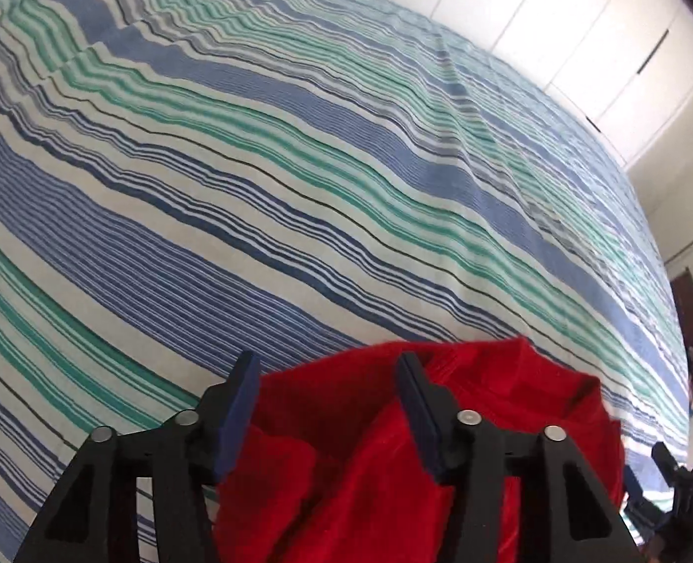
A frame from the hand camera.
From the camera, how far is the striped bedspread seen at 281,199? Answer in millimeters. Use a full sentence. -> The depth of the striped bedspread seen at 281,199 is 190 millimeters.
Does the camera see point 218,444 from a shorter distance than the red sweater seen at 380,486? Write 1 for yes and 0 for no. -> 1
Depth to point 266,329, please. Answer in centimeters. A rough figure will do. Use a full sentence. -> The z-distance from the camera to point 266,329 is 15 centimeters.
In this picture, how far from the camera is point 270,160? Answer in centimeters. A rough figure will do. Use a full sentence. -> The estimated depth of point 270,160 from the camera is 20 centimeters.
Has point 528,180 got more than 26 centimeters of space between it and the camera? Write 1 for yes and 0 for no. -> 1
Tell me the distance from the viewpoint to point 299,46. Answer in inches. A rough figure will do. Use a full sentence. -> From the lens, point 299,46 is about 12 inches away.
